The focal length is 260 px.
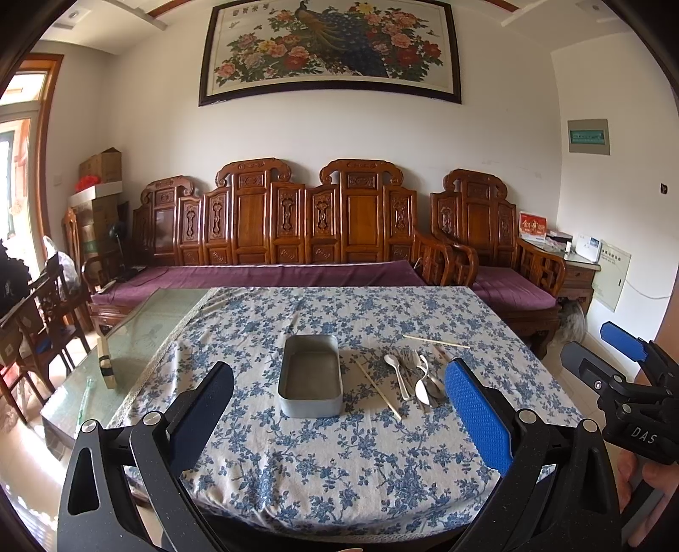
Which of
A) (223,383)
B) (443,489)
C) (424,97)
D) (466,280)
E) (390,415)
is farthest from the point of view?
(424,97)

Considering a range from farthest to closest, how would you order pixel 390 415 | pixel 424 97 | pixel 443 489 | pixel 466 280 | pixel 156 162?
pixel 156 162
pixel 424 97
pixel 466 280
pixel 390 415
pixel 443 489

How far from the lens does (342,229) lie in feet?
5.141

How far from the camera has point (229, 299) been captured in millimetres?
889

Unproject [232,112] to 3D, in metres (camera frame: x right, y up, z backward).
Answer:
(-0.715, 1.179, -1.348)

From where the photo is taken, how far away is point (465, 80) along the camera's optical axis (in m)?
1.232

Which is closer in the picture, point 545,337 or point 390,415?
point 390,415

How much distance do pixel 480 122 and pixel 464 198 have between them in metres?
0.615

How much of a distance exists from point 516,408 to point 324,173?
1520mm

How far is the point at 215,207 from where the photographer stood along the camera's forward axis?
1.538 meters

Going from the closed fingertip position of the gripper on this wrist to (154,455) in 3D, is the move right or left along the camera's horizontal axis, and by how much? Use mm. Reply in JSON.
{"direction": "left", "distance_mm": 52}

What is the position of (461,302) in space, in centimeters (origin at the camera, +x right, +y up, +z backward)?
(44.8, -4.9, -88.0)

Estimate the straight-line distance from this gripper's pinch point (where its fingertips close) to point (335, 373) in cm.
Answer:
46.2

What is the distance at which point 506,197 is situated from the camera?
1535 mm

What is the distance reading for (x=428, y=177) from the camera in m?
1.535

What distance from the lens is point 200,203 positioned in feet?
5.015

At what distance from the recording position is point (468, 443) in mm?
370

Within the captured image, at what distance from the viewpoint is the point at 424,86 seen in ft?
4.154

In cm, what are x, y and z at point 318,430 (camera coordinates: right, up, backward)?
(-3.8, -25.6, -42.4)

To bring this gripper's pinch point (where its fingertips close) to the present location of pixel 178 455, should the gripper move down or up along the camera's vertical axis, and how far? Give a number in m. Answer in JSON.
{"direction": "down", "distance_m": 0.019}

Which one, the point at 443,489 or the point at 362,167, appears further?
the point at 362,167

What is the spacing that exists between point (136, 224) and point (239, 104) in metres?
1.181

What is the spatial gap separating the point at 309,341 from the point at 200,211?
142.3cm

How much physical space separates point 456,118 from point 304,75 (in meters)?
1.046

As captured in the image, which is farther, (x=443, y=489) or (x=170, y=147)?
(x=170, y=147)

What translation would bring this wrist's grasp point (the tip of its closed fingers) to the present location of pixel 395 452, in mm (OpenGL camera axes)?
(97, -243, -244)

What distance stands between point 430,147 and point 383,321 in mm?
1312
